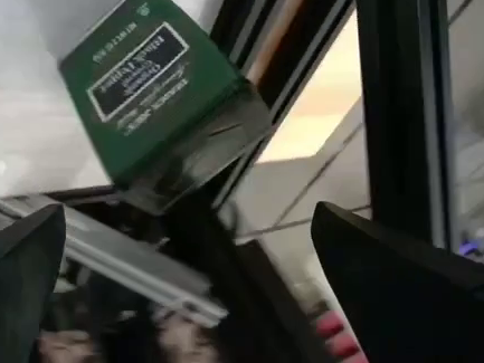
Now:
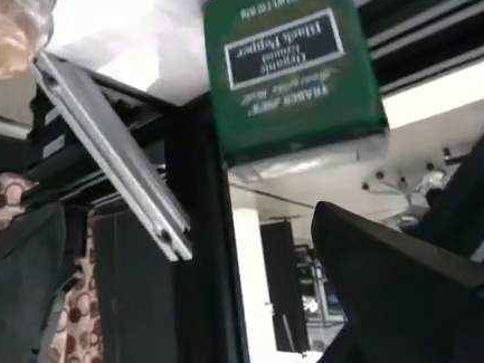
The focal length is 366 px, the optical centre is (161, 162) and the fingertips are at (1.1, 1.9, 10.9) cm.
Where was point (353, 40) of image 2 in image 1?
[193, 34]
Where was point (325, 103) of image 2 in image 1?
[188, 91]
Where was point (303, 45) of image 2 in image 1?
[154, 57]
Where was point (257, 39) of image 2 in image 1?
[114, 72]
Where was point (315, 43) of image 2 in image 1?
[163, 50]
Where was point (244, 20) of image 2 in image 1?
[98, 62]
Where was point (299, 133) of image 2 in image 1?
[174, 128]
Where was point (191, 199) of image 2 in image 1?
[198, 256]
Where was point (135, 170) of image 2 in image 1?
[130, 257]
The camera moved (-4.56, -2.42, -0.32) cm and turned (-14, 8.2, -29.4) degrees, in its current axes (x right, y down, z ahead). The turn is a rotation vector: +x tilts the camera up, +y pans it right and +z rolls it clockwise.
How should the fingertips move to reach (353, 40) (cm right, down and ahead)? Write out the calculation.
Match in image 1: (193, 34)
Lens distortion: small
Without the rotation = (193, 34) rotated by (14, -8.2, 29.4) degrees = (232, -47)
Parallax in x = 232 − 353 = -121 px
Pixels from centre = 232 − 161 = 71 px
Depth = (focal length × move right − pixels from centre × move ahead) ÷ parallax = (366 × (-4.56) − 71 × (-0.32)) ÷ (-121) = (-1668.96 − (-22.72)) ÷ (-121) = -1646.24 ÷ (-121) = 13.6 cm
Right of the camera = (x − centre x) × depth ÷ focal length = (353 − 161) × 13.6 ÷ 366 = 7.1 cm
Down from the camera = (y − centre y) × depth ÷ focal length = (40 − 162) × 13.6 ÷ 366 = -4.5 cm
From the fingertips = (right, down, depth) − fingertips = (7.1, -4.5, 13.6) − (1.1, 1.9, 10.9) = (6.0, -6.4, 2.7) cm
Is that point where the fingertips would close? no
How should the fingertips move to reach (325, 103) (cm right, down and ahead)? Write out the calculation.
Match in image 1: (188, 91)
Lens distortion: small
Without the rotation = (188, 91) rotated by (14, -8.2, 29.4) degrees = (195, 8)
Parallax in x = 195 − 325 = -130 px
Pixels from centre = 195 − 161 = 34 px
Depth = (focal length × move right − pixels from centre × move ahead) ÷ parallax = (366 × (-4.56) − 34 × (-0.32)) ÷ (-130) = (-1668.96 − (-10.88)) ÷ (-130) = -1658.08 ÷ (-130) = 12.8 cm
Right of the camera = (x − centre x) × depth ÷ focal length = (325 − 161) × 12.8 ÷ 366 = 5.7 cm
Down from the camera = (y − centre y) × depth ÷ focal length = (103 − 162) × 12.8 ÷ 366 = -2.1 cm
From the fingertips = (right, down, depth) − fingertips = (5.7, -2.1, 12.8) − (1.1, 1.9, 10.9) = (4.6, -4.0, 1.9) cm
Is that point where the fingertips would close? no
